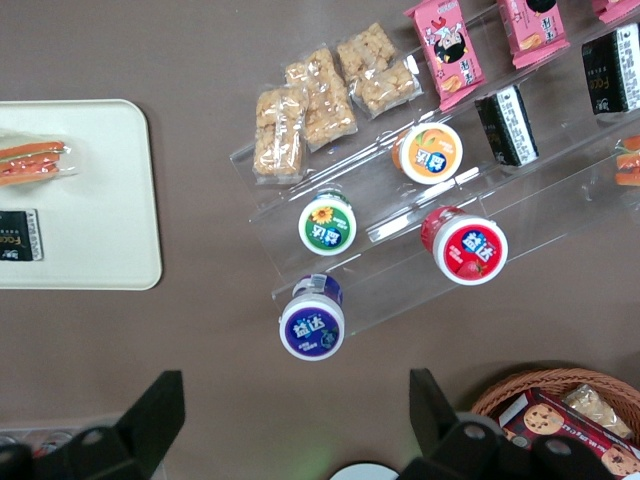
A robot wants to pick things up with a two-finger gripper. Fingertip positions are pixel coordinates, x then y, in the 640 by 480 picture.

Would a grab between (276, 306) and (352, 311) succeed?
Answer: Yes

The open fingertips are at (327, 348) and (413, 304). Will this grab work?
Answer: No

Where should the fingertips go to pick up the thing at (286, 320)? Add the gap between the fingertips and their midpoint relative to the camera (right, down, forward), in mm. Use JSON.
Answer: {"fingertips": [[273, 308], [355, 324]], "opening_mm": 75, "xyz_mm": [-9, 69, 348]}

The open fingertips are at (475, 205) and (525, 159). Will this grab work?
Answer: No

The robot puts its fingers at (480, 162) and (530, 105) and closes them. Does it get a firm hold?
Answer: Yes

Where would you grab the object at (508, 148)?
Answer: [[470, 111], [546, 151]]

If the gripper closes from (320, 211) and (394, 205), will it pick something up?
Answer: No

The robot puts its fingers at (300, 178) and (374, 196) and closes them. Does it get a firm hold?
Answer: No

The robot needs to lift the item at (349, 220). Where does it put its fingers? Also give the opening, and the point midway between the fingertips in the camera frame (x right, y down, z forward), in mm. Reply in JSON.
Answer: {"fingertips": [[293, 212], [365, 230]], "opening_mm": 75, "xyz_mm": [5, -19, 391]}

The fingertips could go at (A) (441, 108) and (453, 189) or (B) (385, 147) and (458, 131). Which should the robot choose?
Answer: B

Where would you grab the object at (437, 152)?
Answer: [[381, 161], [467, 142]]

